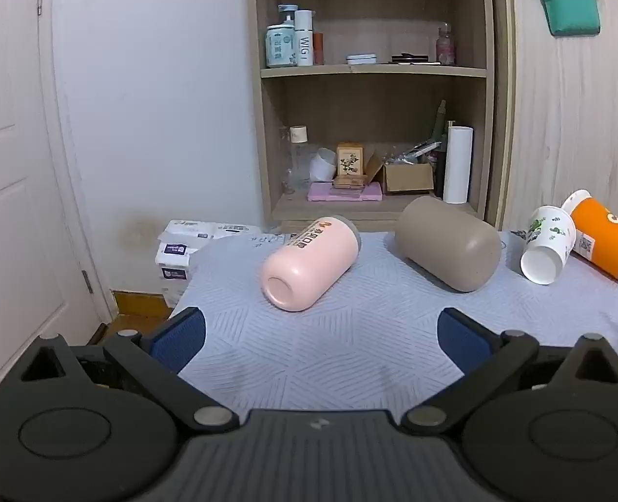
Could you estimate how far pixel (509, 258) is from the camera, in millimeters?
Its depth is about 416 mm.
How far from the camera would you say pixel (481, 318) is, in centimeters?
32.1 cm or so.
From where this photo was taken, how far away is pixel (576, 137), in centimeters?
Looks like 57.8 cm.
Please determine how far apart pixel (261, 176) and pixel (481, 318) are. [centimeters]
About 58.3 cm, straight-line.
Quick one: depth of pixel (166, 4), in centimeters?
The camera is 90.5 cm from pixel (166, 4).
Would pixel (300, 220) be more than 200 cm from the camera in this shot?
No.
